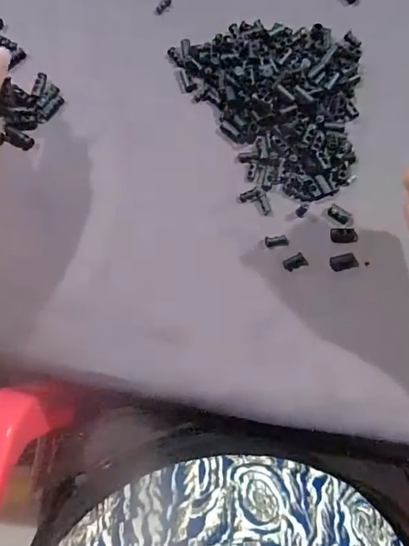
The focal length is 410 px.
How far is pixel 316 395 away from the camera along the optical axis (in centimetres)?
30.3

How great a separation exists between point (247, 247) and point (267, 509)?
0.618ft

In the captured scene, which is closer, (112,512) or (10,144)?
(112,512)

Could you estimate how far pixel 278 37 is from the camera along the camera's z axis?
0.371 m

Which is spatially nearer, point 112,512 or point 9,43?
point 112,512

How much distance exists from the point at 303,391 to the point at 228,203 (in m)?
0.159

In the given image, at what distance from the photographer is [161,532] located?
277 mm

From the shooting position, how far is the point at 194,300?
12.60 inches

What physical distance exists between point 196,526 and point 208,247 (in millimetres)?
196

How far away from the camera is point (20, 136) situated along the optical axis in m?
0.358

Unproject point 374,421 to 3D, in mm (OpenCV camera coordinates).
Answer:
(125, 110, 305)

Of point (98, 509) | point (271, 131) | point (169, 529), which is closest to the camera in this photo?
point (169, 529)

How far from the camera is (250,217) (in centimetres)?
34.0

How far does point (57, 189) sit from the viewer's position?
352 millimetres

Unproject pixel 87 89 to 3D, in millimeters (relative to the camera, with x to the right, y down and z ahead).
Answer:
(-107, -166, 375)

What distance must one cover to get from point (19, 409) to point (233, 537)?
20.3cm

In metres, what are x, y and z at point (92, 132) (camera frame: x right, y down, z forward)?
(-0.099, -0.125, 0.366)

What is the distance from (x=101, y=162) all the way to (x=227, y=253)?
138 mm

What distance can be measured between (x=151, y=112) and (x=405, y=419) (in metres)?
0.325

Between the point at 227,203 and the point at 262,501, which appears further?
the point at 227,203

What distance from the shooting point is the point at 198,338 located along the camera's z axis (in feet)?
1.039

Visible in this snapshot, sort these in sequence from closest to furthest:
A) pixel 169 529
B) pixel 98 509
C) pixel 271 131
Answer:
pixel 169 529 < pixel 98 509 < pixel 271 131

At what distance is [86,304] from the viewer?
325mm
